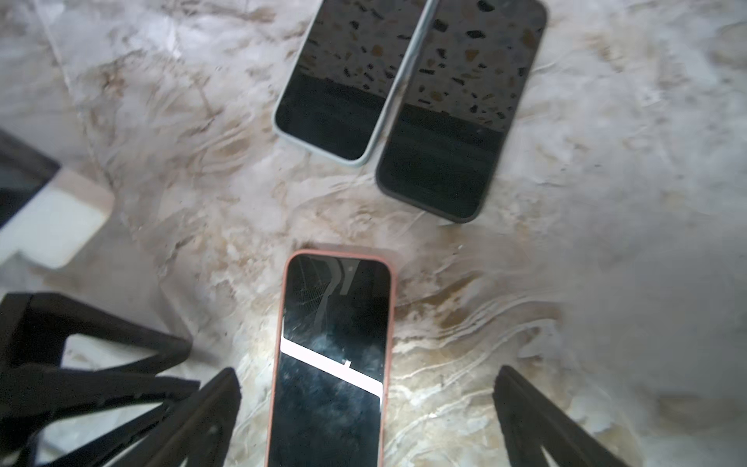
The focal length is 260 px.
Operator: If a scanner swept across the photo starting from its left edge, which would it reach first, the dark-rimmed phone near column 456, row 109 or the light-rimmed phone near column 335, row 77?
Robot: the light-rimmed phone
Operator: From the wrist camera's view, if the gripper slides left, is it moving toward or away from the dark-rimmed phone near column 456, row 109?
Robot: away from
